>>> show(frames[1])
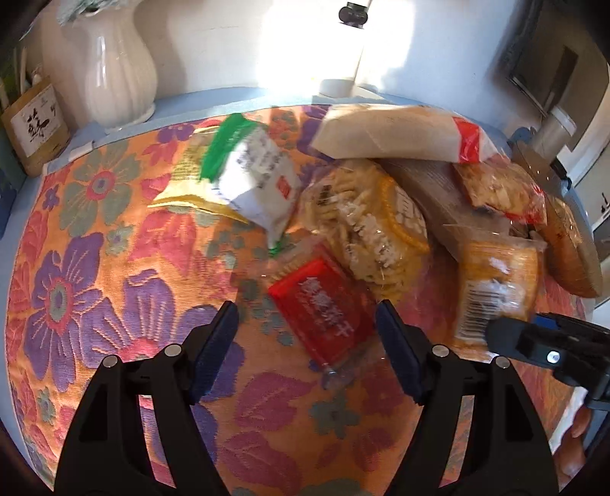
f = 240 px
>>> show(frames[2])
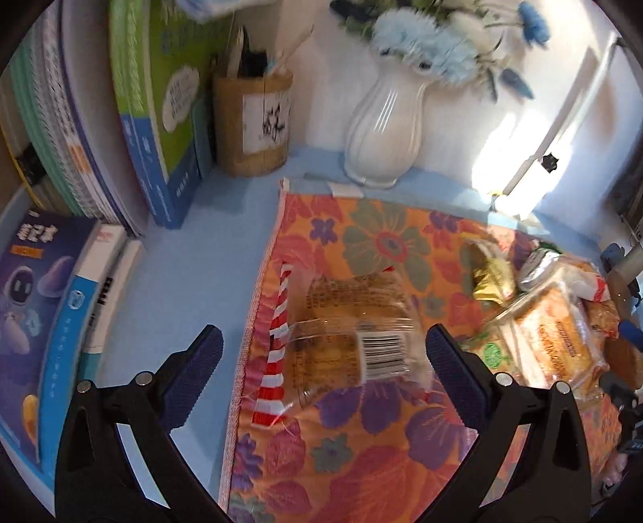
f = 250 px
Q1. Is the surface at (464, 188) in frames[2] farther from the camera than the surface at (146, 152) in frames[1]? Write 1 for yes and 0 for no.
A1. 1

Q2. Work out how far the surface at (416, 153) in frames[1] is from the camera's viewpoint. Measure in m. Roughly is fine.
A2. 0.13

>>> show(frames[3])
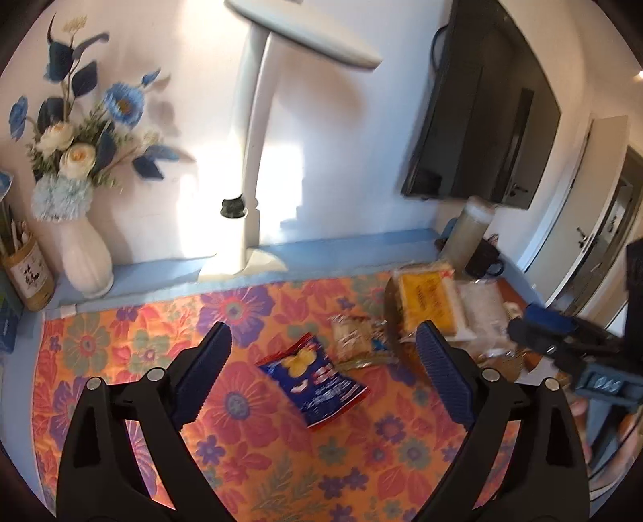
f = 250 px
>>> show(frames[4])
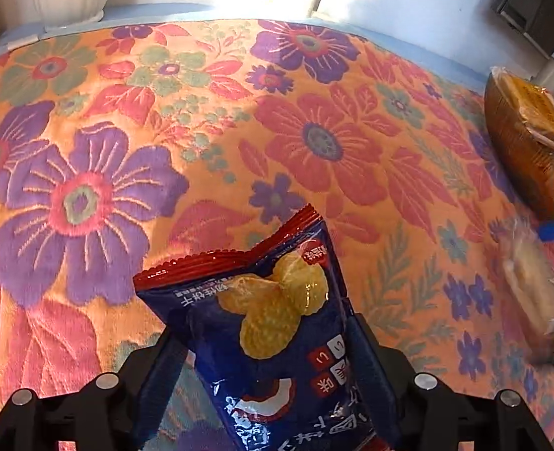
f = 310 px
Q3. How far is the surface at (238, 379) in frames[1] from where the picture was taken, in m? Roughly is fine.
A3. 0.10

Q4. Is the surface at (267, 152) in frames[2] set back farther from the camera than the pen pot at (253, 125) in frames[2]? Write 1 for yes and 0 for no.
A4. 1

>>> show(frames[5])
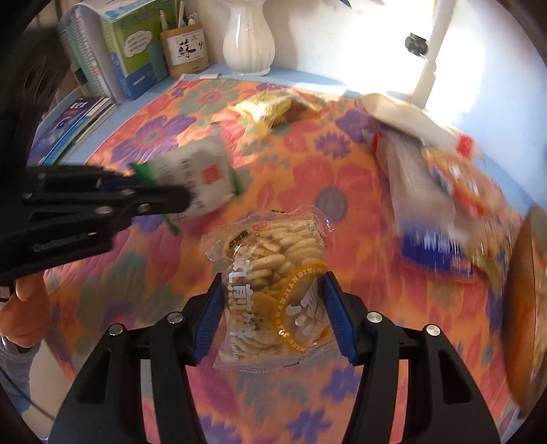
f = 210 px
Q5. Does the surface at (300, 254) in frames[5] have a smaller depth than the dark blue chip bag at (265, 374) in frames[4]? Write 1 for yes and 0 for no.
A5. 0

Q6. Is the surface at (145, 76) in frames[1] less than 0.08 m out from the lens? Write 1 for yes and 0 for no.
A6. 0

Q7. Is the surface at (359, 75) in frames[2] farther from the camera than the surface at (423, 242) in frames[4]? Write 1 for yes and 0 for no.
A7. 1

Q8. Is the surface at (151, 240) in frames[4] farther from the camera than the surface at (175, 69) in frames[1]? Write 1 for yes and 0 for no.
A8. 0

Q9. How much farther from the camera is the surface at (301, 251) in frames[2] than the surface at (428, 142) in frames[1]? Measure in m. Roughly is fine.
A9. 0.09

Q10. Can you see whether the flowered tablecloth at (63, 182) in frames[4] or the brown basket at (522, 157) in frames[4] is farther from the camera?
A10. brown basket

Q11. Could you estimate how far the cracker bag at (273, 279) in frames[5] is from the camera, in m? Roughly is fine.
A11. 0.11

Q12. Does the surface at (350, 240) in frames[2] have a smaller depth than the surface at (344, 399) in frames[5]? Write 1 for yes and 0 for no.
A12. 0

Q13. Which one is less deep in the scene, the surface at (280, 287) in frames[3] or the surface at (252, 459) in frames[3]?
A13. surface at (252, 459) in frames[3]

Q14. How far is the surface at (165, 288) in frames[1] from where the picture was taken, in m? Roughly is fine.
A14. 0.12

